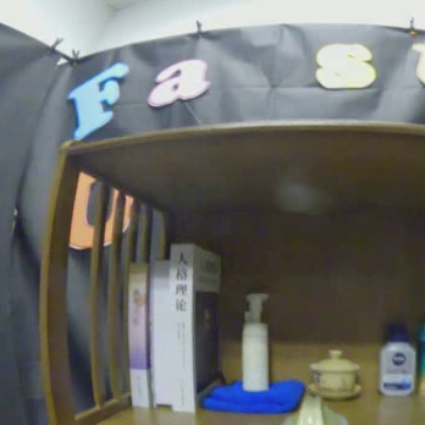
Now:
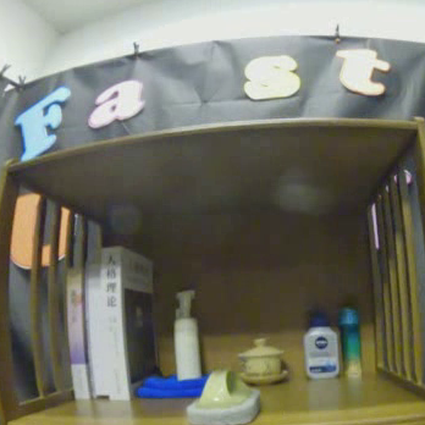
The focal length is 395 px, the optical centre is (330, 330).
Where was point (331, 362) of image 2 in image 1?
[406, 379]
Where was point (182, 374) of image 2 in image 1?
[249, 384]
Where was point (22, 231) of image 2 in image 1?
[78, 215]
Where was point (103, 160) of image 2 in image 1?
[170, 150]
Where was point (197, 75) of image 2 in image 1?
[265, 58]
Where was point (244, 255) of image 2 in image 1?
[324, 259]
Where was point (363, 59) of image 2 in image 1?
out of view
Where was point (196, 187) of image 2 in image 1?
[281, 184]
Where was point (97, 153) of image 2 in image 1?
[163, 142]
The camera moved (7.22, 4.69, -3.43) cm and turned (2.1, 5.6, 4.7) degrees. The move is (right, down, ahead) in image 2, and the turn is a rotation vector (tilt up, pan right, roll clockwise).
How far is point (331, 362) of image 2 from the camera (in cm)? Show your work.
Match in image 1: (406, 379)
Lens distortion: too large to triangulate
Depth: about 70.8 cm
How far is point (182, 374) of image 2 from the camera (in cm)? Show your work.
Match in image 1: (249, 384)
Lens distortion: too large to triangulate
Depth: about 66.2 cm
